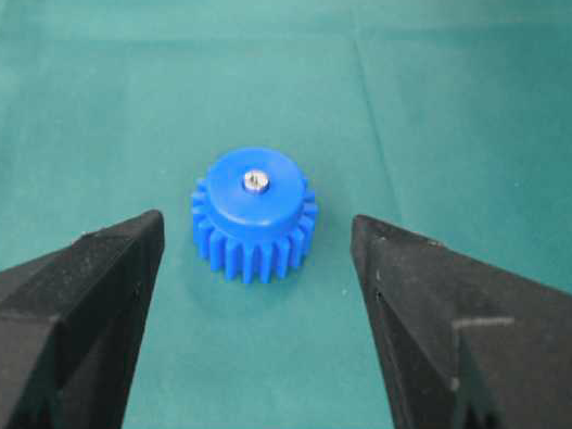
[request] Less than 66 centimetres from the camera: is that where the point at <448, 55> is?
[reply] yes
